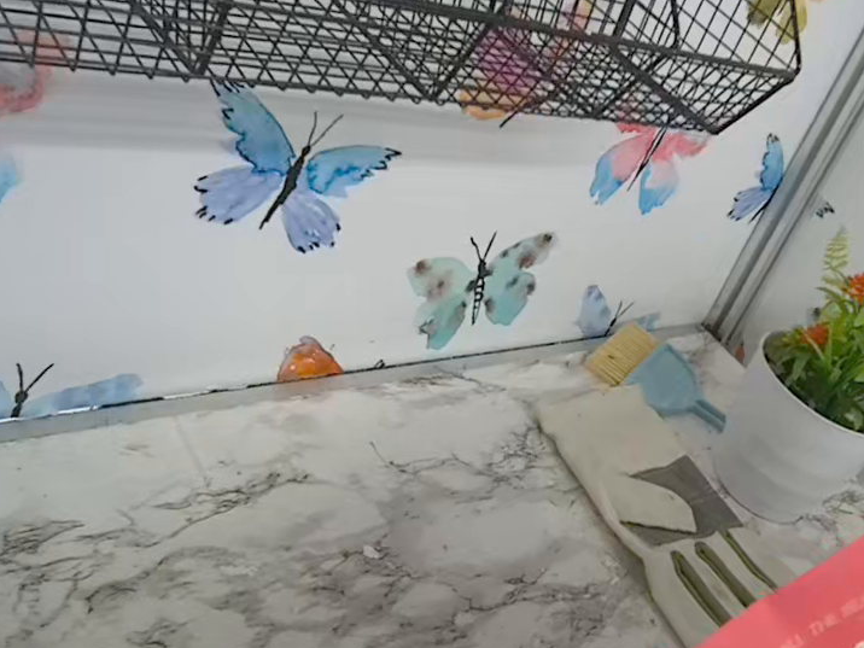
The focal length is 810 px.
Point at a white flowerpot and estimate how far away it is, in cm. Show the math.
Pixel: (792, 459)
Opposite edges: (733, 403), (839, 490)
Apparent size = √((839 − 733)² + (490 − 403)²) = 137 px
True size ≈ 10.8 cm
Distance = focal length × true size ÷ apparent size = 810 × 10.8 ÷ 137 = 63.9 cm
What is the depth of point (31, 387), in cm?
50.6
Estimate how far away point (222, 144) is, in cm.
48.5
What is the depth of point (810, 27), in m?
0.726
